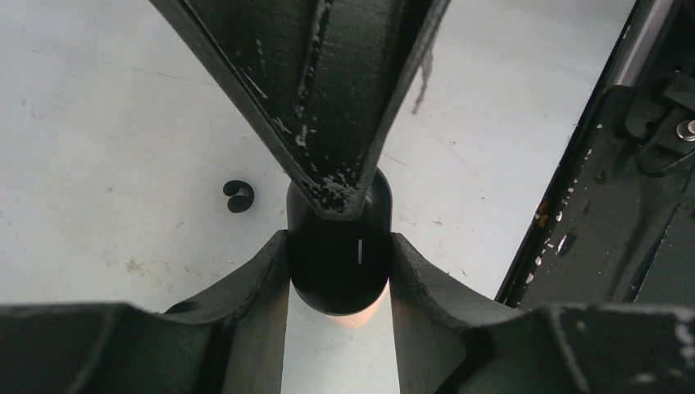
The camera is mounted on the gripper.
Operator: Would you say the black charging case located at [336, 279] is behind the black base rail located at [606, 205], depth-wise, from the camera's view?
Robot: no
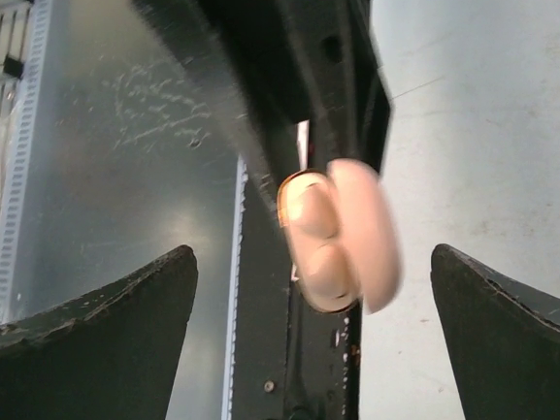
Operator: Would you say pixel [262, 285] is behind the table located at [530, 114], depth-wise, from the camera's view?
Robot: yes
